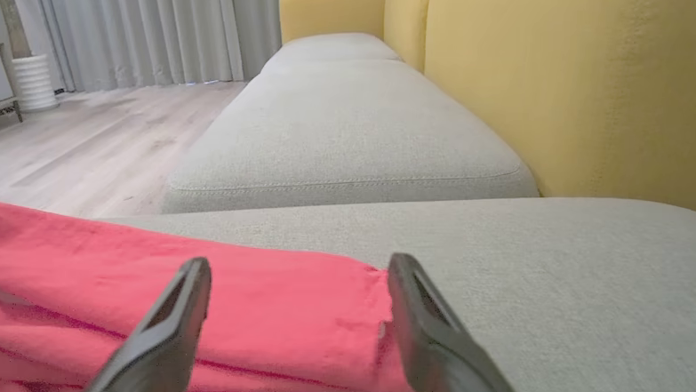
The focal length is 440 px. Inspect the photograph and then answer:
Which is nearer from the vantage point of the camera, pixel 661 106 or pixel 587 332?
pixel 587 332

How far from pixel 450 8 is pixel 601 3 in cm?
73.1

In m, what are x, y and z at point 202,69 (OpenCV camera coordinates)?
(-1.192, -1.030, 3.544)

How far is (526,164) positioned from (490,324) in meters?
0.499

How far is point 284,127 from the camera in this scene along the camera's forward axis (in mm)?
747

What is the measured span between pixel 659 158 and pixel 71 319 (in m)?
0.628

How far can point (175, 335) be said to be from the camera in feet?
0.258

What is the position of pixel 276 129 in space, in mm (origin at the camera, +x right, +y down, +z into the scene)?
(-121, -112, 741)

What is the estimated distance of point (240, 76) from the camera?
3542 millimetres

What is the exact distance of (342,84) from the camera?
1.075m

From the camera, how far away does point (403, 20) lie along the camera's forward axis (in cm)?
189.7

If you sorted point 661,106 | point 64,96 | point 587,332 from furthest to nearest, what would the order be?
point 64,96, point 661,106, point 587,332

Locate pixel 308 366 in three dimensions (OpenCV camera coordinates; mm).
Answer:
(-15, 65, 162)

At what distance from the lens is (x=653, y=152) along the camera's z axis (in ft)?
1.832

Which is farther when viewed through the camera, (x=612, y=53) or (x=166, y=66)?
(x=166, y=66)

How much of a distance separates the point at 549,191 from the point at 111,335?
621mm

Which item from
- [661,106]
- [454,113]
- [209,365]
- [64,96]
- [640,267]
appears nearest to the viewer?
[209,365]

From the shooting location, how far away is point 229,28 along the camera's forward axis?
3.405 m

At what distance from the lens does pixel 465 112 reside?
0.859 m

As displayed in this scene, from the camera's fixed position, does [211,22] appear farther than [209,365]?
Yes

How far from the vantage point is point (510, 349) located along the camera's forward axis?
9.63 inches

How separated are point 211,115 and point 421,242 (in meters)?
2.353

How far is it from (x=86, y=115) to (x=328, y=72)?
215.8cm
